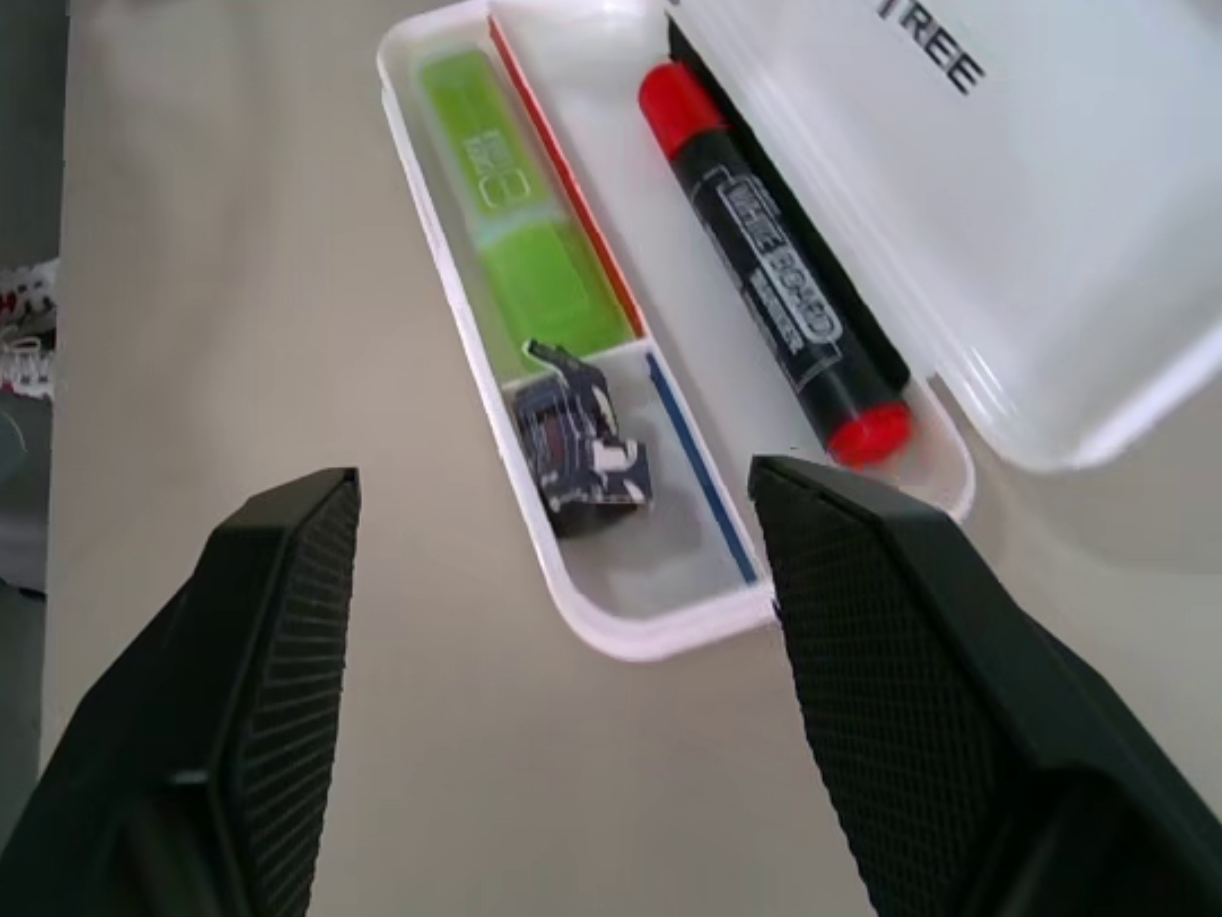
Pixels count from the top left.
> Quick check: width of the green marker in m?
0.023 m.
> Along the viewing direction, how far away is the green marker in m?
0.199 m.
